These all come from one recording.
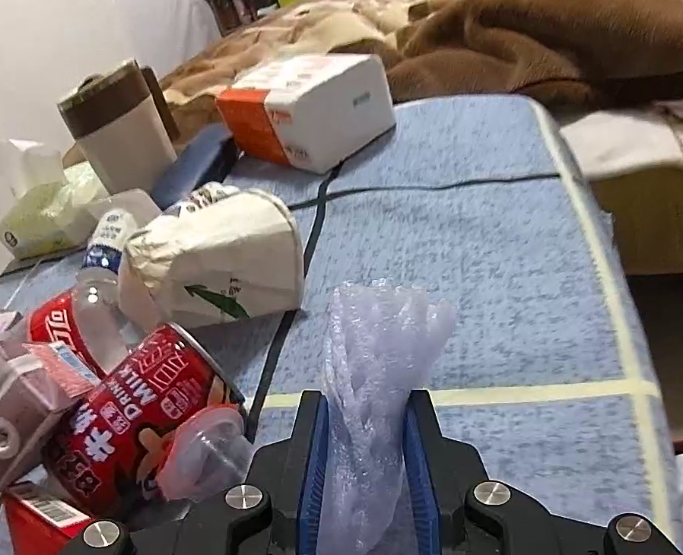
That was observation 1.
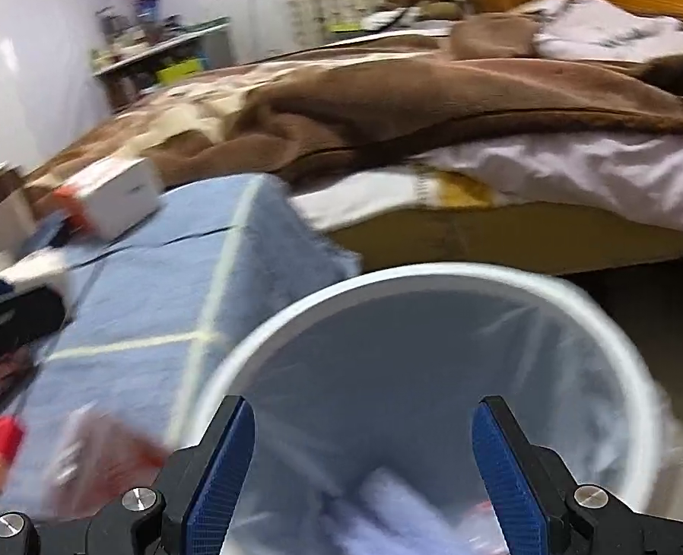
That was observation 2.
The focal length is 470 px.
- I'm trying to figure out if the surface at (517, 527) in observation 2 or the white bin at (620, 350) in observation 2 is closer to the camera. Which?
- The surface at (517, 527) in observation 2
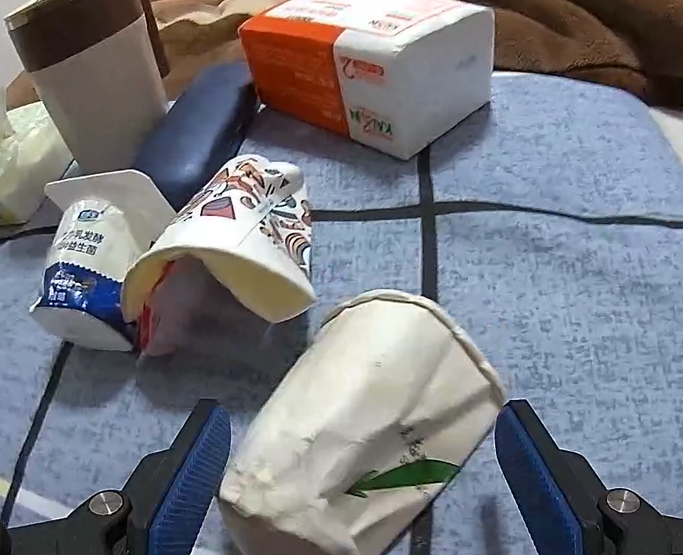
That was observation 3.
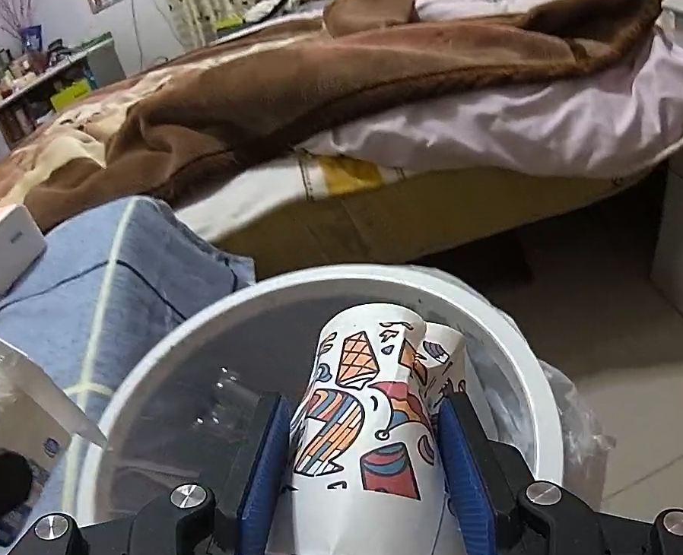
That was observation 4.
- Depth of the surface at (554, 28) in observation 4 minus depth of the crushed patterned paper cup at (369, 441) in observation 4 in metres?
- Around 0.526 meters
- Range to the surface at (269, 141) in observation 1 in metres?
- Around 0.370 meters
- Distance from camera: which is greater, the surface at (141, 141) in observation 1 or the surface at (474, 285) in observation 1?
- The surface at (141, 141) in observation 1
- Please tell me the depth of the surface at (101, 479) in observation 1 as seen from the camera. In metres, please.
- Around 0.144 meters
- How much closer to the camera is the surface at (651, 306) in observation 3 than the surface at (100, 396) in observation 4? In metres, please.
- 0.116 meters
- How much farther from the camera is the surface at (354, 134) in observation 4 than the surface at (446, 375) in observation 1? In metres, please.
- 0.443 meters
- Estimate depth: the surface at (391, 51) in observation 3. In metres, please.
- Around 0.195 meters
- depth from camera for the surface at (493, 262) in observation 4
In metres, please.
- Around 0.969 meters
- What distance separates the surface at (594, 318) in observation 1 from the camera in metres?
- Around 0.180 meters
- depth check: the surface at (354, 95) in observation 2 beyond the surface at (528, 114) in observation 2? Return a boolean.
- True
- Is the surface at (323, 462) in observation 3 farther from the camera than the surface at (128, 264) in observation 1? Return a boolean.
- False
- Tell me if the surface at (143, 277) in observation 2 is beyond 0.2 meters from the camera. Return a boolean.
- True
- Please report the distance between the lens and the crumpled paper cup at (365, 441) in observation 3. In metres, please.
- Around 0.113 meters
